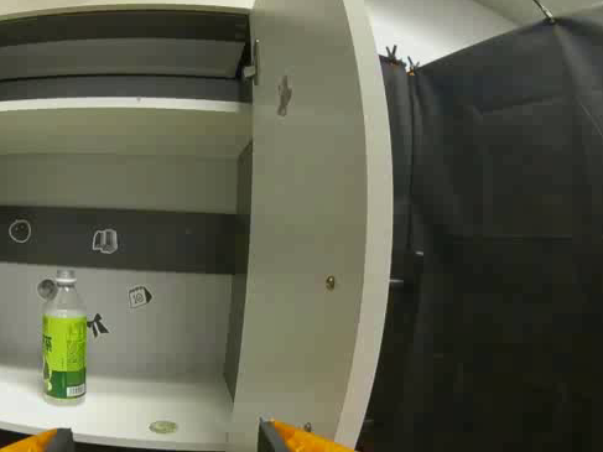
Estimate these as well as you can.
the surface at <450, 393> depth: 38.3 in
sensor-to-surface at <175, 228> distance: 28.0 in
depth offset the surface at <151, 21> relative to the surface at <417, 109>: -31.5 in
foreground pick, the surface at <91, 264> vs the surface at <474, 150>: The surface at <91, 264>
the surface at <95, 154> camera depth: 25.9 in
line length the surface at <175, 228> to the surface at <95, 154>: 8.7 in
